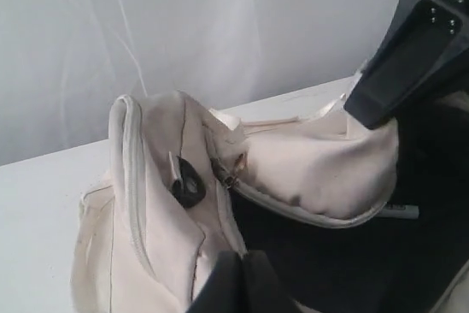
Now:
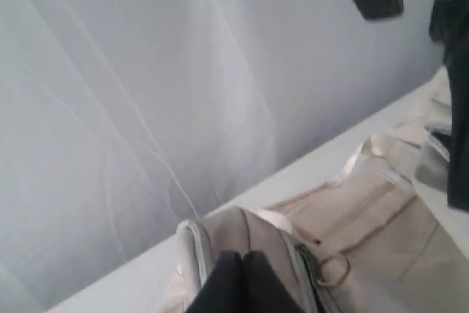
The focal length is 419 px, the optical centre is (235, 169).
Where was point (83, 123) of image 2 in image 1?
out of view
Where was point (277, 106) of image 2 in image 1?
[267, 35]
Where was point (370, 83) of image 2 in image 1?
[364, 43]
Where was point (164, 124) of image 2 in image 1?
[145, 15]
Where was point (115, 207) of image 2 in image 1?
[70, 89]
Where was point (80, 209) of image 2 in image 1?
[31, 79]
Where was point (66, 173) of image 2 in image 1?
[24, 34]
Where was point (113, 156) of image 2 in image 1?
[81, 32]
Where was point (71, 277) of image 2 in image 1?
[5, 150]
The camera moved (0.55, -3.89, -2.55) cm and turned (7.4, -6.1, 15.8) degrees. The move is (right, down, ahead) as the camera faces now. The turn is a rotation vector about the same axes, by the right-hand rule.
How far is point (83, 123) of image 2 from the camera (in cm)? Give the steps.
In image 1: out of view, so can't triangulate
Depth by eye: about 67.0 cm
